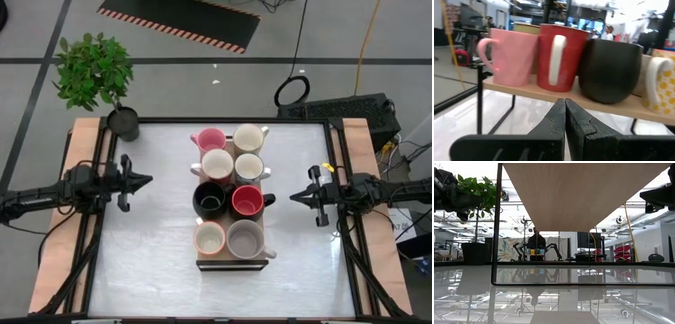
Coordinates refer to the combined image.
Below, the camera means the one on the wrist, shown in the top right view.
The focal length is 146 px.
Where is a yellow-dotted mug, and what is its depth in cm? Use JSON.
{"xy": [670, 80], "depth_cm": 23.8}
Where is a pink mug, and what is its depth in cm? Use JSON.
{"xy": [511, 55], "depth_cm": 26.1}
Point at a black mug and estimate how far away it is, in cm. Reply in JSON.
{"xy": [610, 71], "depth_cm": 23.5}
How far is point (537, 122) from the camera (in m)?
0.44
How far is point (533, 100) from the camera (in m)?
0.57
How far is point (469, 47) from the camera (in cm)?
421.6
